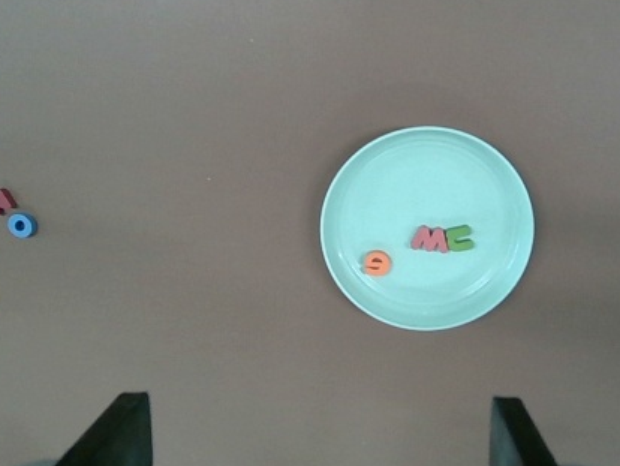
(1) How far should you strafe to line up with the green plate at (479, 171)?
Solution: 0.12 meters to the right.
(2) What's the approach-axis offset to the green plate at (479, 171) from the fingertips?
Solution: 0.38 meters.
